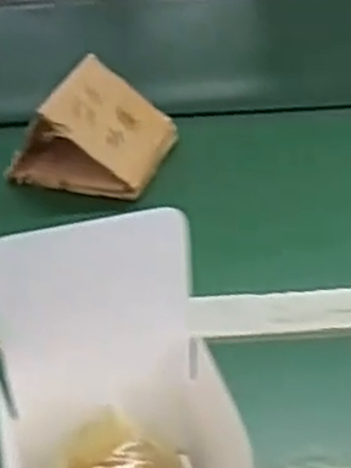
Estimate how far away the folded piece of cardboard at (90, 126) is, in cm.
68.8
